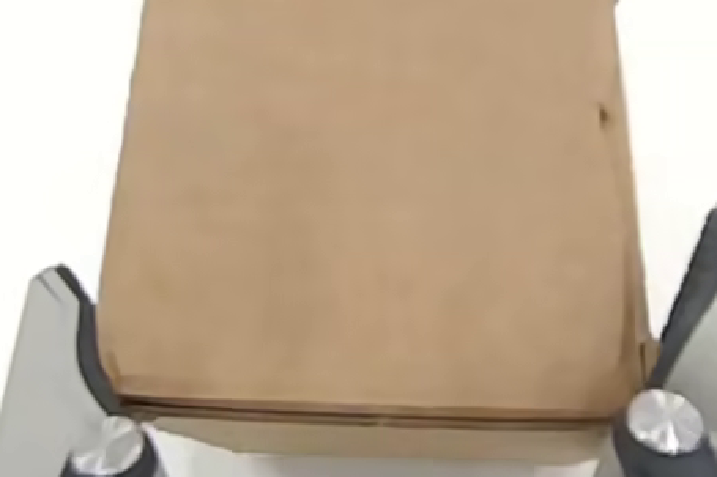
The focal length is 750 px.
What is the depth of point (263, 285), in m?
0.108
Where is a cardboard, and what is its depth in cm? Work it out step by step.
Pixel: (374, 202)
Edges: (111, 218), (632, 192)
Size in pixels = sqrt((632 - 111)^2 + (218 - 192)^2) = 522 px
Real size ≈ 7.8 cm
Distance from the camera = focal length * real size / size in pixels = 750 * 7.8 / 522 = 11.2 cm
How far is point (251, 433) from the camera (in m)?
0.116
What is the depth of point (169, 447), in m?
0.190
